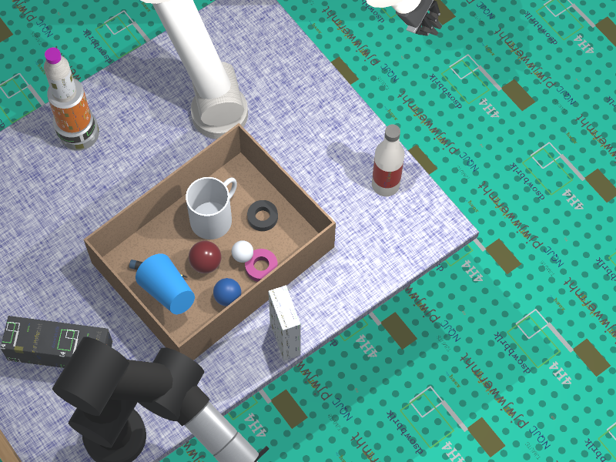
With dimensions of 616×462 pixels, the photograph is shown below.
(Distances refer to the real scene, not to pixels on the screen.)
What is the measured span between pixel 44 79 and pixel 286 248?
1299 mm

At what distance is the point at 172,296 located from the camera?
262.1cm

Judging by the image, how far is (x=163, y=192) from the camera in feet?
9.021

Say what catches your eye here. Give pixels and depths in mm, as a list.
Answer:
- box (284,323): 2529 mm
- ball (226,291): 2680 mm

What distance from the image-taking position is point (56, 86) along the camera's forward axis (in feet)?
8.729

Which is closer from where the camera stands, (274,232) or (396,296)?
(274,232)

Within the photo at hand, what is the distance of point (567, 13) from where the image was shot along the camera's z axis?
12.727 feet

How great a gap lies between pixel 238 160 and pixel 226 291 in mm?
327

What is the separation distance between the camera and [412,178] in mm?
2853

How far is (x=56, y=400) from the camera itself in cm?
264.5

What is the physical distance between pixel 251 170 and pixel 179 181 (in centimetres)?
17.2

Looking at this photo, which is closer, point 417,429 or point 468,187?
point 417,429

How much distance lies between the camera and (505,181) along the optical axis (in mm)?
3653

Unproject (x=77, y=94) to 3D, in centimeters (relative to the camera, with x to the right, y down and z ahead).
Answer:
(-46.7, -27.7, 272.5)

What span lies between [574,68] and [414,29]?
1.191 meters

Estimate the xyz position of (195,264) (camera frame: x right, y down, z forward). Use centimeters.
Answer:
(-22.7, 6.7, 271.1)

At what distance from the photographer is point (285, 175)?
8.955 ft

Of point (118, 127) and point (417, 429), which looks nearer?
point (118, 127)
